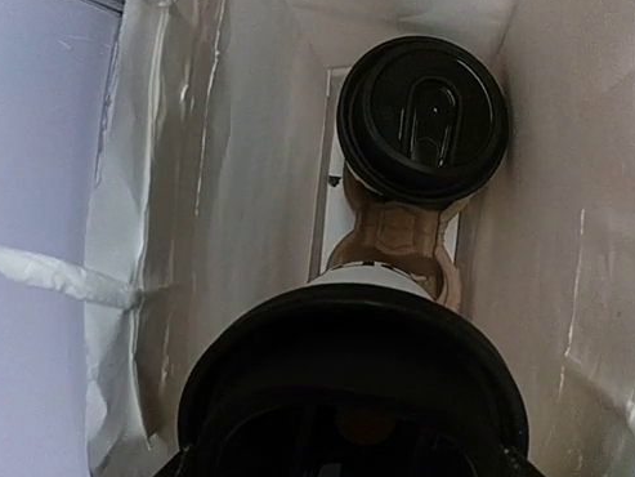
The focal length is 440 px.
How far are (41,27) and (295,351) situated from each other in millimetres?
785

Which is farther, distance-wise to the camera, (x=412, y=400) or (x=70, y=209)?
(x=70, y=209)

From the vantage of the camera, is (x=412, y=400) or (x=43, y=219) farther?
(x=43, y=219)

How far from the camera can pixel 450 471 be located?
0.265 ft

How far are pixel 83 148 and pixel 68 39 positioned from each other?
203 mm

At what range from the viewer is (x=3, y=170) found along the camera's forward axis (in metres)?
0.552

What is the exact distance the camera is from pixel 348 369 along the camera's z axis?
0.268 feet

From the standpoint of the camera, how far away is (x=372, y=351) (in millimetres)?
86

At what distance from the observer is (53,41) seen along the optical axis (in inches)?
23.90

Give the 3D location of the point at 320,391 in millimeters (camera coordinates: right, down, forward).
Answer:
(0, 28, 78)

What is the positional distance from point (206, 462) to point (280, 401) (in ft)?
0.077

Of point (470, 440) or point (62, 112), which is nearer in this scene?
point (470, 440)

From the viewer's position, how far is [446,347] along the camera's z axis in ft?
0.292

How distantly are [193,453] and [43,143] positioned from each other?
0.702 meters

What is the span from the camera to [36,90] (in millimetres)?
592

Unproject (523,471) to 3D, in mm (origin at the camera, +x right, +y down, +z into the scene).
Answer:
(42, 48, 73)

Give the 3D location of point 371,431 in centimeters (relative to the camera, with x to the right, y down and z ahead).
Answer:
(1.1, 4.2, 8.8)

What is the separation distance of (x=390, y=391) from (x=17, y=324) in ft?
2.281

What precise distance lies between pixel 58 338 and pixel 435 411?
0.723 m

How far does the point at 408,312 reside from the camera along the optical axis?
8.9 centimetres

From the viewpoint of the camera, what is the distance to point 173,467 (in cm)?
8.2
